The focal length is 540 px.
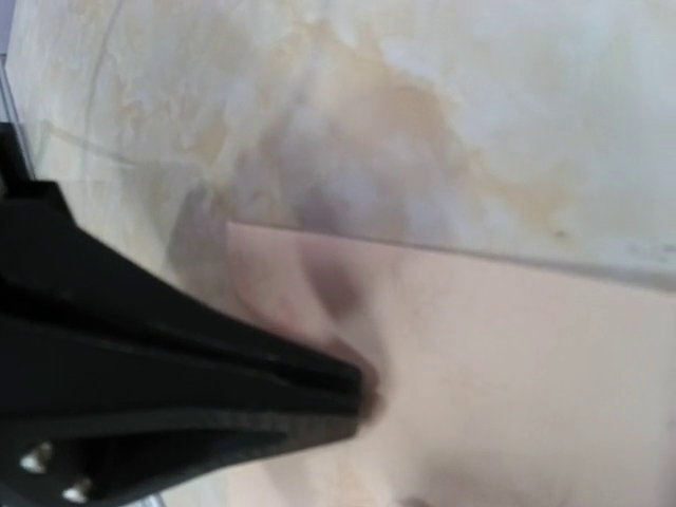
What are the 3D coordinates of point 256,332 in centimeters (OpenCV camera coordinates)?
(-1.5, 1.5, 10.2)

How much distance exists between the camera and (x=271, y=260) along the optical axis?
0.449ft

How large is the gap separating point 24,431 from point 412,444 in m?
0.07

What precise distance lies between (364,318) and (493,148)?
0.04 meters

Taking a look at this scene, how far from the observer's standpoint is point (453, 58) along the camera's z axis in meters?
0.09

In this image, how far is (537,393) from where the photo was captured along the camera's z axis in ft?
0.28

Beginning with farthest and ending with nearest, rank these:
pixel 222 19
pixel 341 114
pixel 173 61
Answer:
pixel 173 61 → pixel 222 19 → pixel 341 114

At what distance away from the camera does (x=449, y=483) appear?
99 millimetres

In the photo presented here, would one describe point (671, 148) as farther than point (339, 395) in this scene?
No

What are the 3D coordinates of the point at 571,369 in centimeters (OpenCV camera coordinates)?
(3.7, 1.8, 7.9)

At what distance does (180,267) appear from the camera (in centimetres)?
17.8

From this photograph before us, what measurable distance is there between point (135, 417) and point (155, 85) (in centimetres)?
14.0

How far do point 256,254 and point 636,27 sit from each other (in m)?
0.10

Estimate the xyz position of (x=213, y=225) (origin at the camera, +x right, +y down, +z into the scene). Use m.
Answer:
(-0.036, -0.009, 0.159)

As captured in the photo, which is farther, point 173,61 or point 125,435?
point 173,61

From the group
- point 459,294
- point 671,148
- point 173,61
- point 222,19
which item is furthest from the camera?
point 173,61

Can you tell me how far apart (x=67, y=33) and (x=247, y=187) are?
0.22 m

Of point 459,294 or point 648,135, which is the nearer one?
point 648,135

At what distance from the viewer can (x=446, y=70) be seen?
0.313ft

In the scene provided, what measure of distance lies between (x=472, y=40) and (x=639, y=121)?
0.111ft

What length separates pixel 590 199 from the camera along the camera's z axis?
7.7cm

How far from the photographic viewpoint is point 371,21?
0.355 ft

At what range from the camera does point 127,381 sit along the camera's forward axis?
0.09 meters
